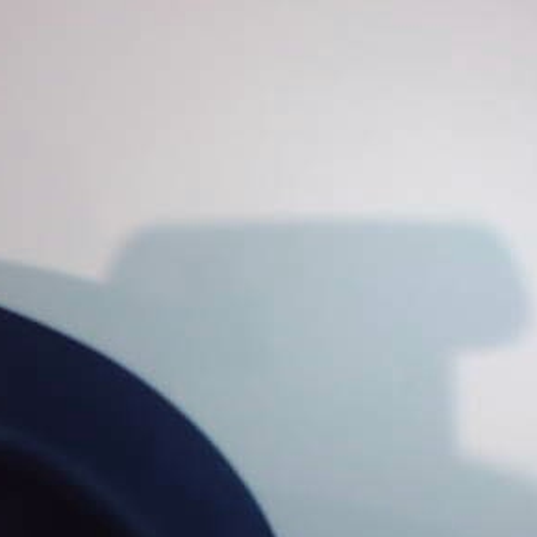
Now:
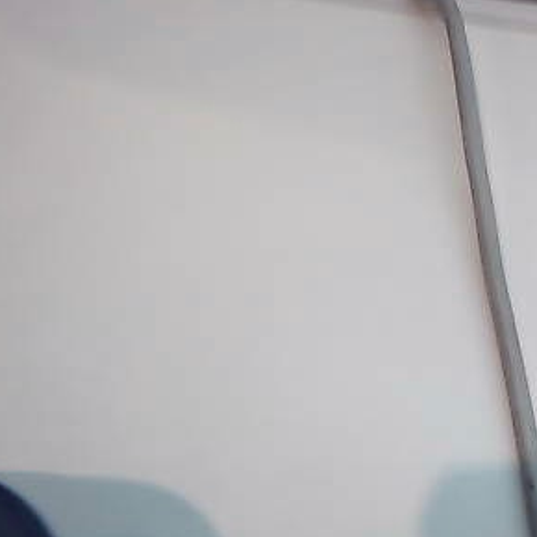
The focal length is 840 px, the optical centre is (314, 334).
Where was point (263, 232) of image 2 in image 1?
out of view
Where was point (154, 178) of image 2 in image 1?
out of view
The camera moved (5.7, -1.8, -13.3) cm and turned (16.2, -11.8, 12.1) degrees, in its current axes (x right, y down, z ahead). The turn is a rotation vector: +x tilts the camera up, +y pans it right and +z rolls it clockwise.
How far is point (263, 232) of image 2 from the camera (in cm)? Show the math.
Same point in image 1: out of view, so can't triangulate
Estimated depth: about 35.2 cm
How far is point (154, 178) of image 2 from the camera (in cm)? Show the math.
Same point in image 1: out of view, so can't triangulate
Estimated depth: about 38.6 cm
